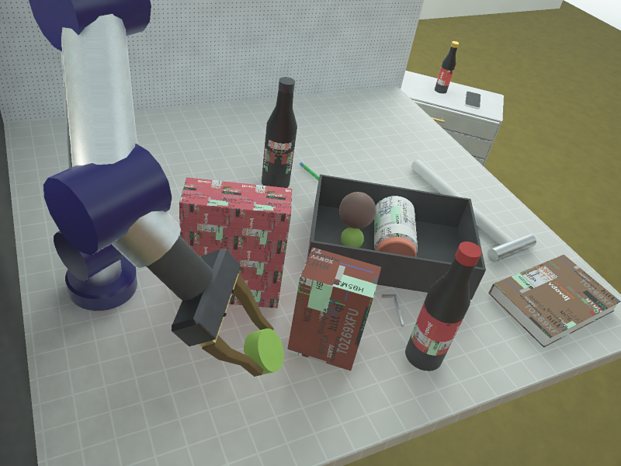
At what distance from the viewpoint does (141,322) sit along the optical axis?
2.830ft

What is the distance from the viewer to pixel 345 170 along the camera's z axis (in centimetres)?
124.6

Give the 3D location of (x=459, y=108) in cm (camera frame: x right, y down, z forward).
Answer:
(66.7, -55.6, 250.3)

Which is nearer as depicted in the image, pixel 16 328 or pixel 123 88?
pixel 123 88

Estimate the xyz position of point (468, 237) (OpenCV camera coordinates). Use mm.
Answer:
(298, 8, 1058)

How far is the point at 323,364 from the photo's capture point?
85.0cm

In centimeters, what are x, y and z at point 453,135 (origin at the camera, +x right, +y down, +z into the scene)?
(65.4, -44.5, 255.7)

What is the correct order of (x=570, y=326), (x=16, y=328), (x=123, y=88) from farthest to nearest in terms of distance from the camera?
(x=570, y=326) > (x=16, y=328) > (x=123, y=88)

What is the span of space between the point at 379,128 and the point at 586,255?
5.587 feet

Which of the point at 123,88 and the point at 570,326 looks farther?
the point at 570,326

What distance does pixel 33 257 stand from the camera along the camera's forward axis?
0.933 meters

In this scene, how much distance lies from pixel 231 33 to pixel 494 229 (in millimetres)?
730

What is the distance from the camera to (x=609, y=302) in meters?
1.000

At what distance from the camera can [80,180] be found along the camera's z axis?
0.500 metres

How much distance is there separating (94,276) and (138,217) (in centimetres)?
35.7

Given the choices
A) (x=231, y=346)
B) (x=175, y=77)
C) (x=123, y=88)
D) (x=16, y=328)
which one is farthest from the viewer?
(x=175, y=77)

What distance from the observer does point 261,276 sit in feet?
2.853

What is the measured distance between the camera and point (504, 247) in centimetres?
107.6

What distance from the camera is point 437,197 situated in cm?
109.8

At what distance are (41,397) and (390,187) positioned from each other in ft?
2.270

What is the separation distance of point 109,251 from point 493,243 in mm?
728

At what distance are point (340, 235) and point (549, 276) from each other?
1.289 feet

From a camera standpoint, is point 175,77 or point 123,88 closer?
point 123,88
